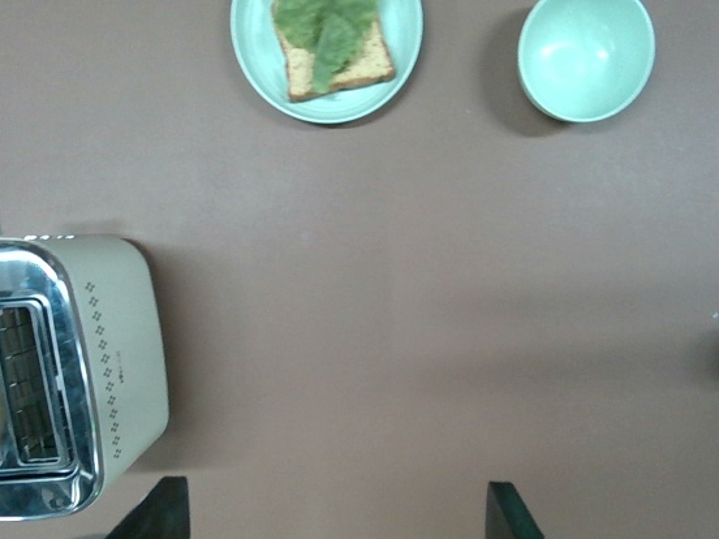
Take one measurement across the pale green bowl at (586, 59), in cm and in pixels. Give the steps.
Real size ≈ 13.7 cm
Opposite edges: (517, 61), (653, 61)
Size in the image = 653 - 517 = 136 px
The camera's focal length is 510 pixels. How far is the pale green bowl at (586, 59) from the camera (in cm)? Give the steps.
Depth = focal length · real size / size in the image = 510 · 13.7 / 136 = 51.4 cm
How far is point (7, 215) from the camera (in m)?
0.57
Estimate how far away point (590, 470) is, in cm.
63.2
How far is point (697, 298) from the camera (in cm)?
59.6
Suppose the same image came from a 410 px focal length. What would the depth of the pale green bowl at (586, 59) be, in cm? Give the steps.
Depth = focal length · real size / size in the image = 410 · 13.7 / 136 = 41.3 cm
